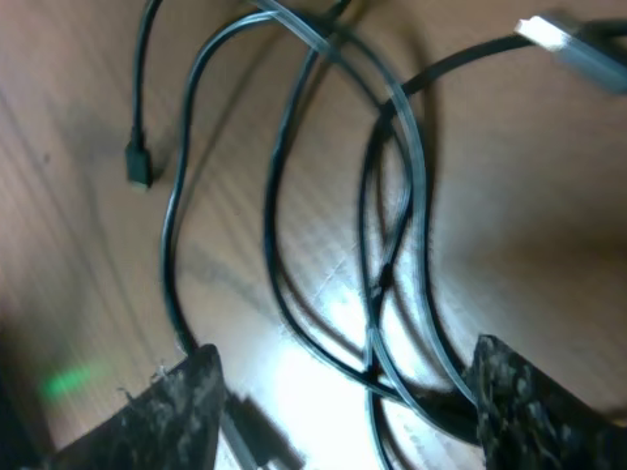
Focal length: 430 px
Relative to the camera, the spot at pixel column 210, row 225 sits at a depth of 19.5 centimeters.
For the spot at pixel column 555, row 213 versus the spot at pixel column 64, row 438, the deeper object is the spot at pixel column 64, row 438.
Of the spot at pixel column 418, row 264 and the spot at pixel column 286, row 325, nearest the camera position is the spot at pixel column 418, row 264.
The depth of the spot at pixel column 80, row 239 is 24.2 centimeters.
